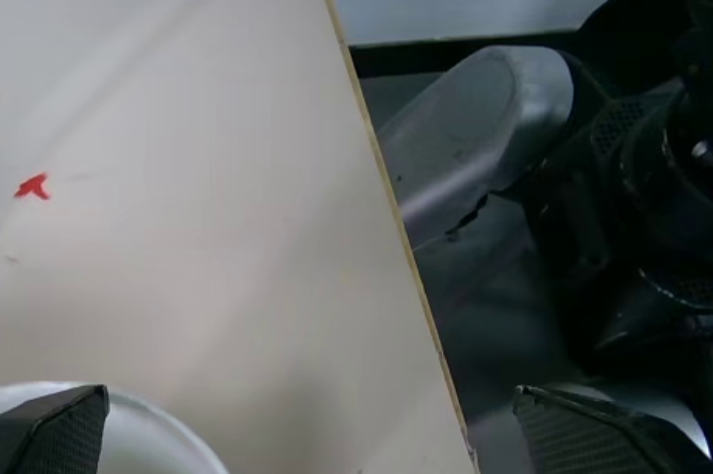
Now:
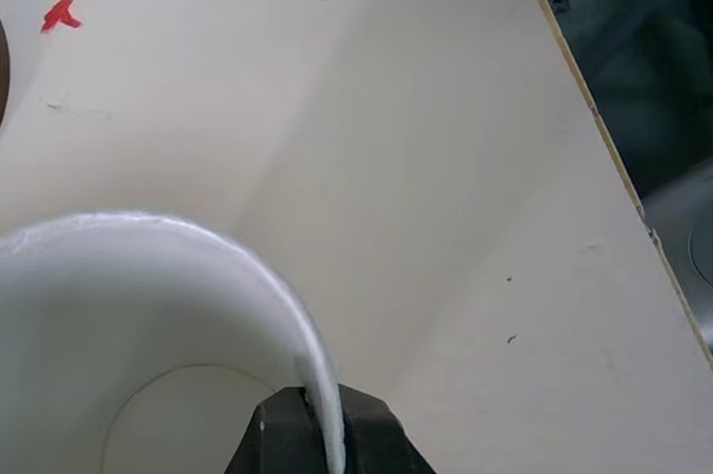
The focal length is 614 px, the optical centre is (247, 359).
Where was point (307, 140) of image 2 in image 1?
[218, 331]
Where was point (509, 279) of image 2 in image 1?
[360, 473]
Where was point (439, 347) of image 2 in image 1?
out of view
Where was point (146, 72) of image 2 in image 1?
[96, 248]
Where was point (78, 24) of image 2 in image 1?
[47, 197]
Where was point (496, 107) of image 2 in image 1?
[368, 334]
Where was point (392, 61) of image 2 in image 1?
[294, 282]
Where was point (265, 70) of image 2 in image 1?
[194, 268]
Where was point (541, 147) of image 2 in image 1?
[397, 372]
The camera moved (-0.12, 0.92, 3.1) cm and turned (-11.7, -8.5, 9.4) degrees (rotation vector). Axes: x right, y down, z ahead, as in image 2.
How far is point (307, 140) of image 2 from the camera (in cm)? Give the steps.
In image 1: (218, 331)
Lens distortion: small
Without the rotation = (218, 331) rotated by (11.7, 8.5, -9.4) degrees = (295, 200)
Parallax in y = 200 - 140 = 60 px
Pixels from centre = 200 - 359 = -159 px
Depth = (focal length * move down - pixels from centre * move ahead) / parallax = (614 * 0.92 - (-159) * 3.1) / 60 = (564.88 - (-492.9)) / 60 = 1057.78 / 60 = 17.6 cm
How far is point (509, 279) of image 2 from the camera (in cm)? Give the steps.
In image 1: (360, 473)
Lens distortion: small
Without the rotation = (360, 473) rotated by (11.7, 8.5, -9.4) degrees = (463, 321)
Parallax in x = 463 - 509 = -46 px
Pixels from centre = 463 - 247 = 216 px
Depth = (focal length * move right - pixels from centre * move ahead) / parallax = (614 * (-0.12) - 216 * 3.1) / (-46) = (-73.68 - 669.6) / (-46) = -743.28 / (-46) = 16.2 cm
